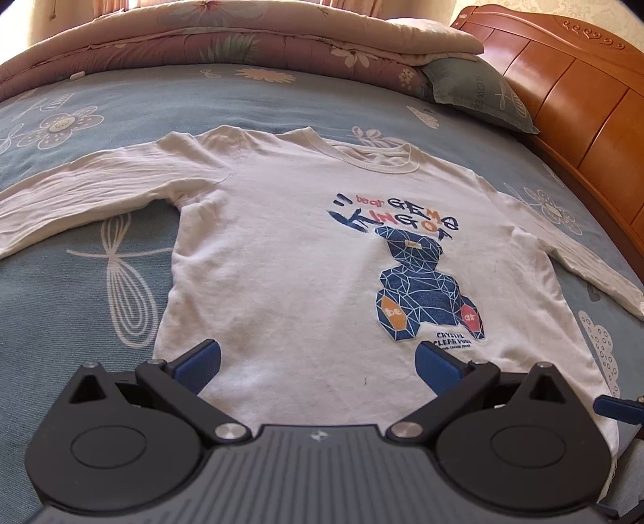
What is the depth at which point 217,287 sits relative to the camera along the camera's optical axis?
191mm

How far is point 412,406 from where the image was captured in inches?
6.46

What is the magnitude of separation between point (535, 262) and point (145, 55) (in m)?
1.009

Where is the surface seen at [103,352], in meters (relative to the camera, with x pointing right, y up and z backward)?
(-0.131, -0.049, -0.143)

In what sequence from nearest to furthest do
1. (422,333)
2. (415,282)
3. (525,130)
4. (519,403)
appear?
(519,403) → (422,333) → (415,282) → (525,130)

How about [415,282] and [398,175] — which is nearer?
[415,282]

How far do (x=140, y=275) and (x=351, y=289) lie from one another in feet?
0.500

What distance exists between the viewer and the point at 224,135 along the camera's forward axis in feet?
1.070

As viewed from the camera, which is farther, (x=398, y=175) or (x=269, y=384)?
(x=398, y=175)

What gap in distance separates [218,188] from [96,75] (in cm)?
76.6

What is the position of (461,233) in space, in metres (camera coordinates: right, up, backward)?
(0.157, 0.042, -0.302)

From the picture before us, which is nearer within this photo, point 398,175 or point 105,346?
point 105,346

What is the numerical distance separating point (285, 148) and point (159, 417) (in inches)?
13.56

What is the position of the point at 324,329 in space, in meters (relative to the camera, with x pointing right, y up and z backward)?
(0.004, -0.037, -0.190)

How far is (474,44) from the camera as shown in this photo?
2.294 feet

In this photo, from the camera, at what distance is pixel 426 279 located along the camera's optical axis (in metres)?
0.243

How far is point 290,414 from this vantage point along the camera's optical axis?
5.90 inches

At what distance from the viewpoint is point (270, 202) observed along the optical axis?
10.51 inches

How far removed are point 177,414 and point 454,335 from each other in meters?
0.191

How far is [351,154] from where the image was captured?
370 mm

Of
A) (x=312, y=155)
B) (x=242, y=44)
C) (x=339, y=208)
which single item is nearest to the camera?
(x=339, y=208)

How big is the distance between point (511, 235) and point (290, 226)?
0.945 feet

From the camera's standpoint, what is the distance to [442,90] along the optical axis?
2.336 ft
